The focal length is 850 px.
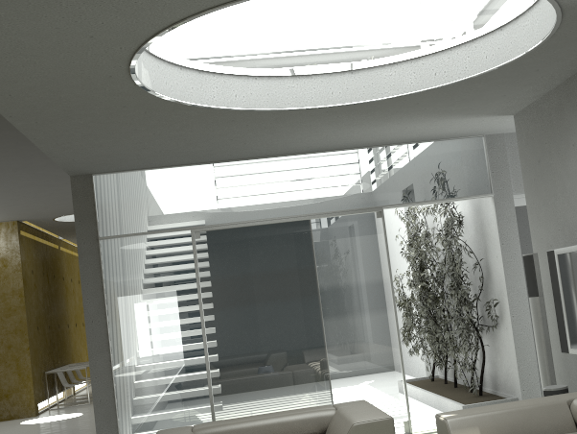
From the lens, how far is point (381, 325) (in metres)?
7.83

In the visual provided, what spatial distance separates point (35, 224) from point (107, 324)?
27.8ft

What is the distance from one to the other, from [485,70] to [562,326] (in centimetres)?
201

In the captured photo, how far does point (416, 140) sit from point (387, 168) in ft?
1.25

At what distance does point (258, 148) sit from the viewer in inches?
296

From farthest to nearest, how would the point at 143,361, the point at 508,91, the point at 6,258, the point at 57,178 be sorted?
the point at 6,258, the point at 57,178, the point at 143,361, the point at 508,91

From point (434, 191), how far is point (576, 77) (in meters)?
2.29

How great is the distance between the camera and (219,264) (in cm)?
778

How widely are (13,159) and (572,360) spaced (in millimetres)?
6443

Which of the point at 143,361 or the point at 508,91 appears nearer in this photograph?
the point at 508,91

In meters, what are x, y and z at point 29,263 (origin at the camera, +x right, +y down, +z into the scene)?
(-4.54, 0.82, 15.32)

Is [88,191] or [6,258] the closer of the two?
[88,191]

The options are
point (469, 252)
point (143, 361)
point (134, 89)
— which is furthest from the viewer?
point (469, 252)

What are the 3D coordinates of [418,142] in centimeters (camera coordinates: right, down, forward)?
(125, -71, 810)

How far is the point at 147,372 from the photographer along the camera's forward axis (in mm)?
7672

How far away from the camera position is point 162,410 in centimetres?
764

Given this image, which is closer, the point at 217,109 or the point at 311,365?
the point at 217,109

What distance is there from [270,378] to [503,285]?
94.5 inches

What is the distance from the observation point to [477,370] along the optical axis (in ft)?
30.3

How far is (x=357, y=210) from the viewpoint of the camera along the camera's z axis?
312 inches

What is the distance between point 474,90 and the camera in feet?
20.4

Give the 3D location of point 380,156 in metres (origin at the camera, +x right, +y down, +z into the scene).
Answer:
(0.88, -0.58, 8.06)

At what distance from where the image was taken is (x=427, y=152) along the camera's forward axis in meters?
8.09
